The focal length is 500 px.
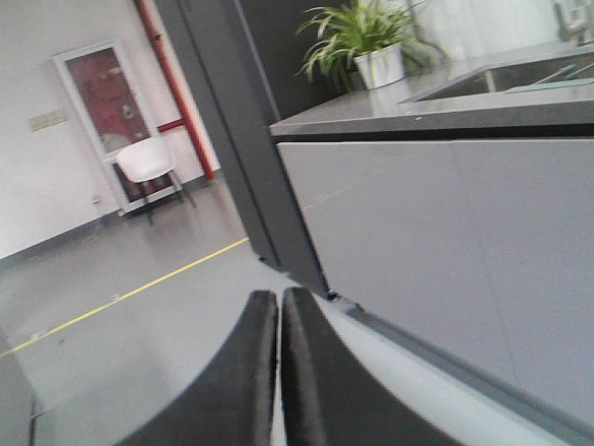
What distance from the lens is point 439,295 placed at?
4.563 feet

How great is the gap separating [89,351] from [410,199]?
1.862m

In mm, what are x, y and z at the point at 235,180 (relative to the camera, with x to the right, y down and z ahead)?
(-322, -220, 2574)

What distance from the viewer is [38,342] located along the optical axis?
2781 millimetres

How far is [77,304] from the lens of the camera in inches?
126.01

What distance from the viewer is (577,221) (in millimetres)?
906

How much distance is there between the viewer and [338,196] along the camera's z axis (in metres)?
1.624

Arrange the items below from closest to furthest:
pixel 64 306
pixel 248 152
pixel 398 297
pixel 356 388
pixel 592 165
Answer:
pixel 356 388 < pixel 592 165 < pixel 398 297 < pixel 248 152 < pixel 64 306

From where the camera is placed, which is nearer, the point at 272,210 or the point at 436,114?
the point at 436,114

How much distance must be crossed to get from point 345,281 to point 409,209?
25.32 inches

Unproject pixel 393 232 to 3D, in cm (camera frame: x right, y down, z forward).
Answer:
(27.2, 2.6, 144.1)

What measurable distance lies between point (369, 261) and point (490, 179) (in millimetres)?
678

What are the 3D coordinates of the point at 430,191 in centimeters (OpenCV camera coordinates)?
(31.5, -7.5, 121.1)

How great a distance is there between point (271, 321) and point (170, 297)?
279.1 centimetres

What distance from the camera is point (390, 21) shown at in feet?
5.707

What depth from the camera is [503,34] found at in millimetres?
1596

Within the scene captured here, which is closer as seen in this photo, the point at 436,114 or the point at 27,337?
the point at 436,114

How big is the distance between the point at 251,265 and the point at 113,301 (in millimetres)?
897

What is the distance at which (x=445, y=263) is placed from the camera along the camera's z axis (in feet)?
4.262

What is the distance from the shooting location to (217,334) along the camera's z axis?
218.1 centimetres

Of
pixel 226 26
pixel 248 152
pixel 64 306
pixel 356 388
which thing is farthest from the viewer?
pixel 64 306

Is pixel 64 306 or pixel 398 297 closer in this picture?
pixel 398 297

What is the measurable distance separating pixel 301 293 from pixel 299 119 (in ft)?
5.513
